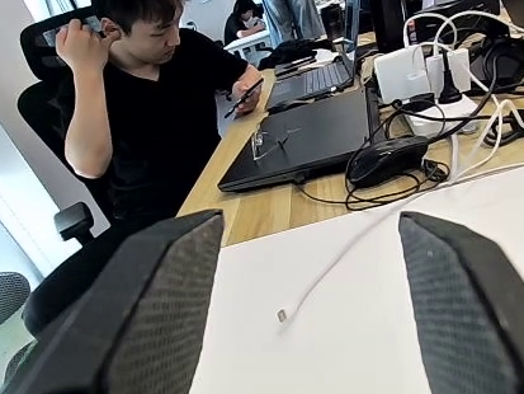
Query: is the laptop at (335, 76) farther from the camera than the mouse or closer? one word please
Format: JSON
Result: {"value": "farther"}
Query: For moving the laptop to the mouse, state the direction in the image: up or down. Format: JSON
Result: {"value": "down"}
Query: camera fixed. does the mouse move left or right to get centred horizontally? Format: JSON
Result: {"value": "left"}
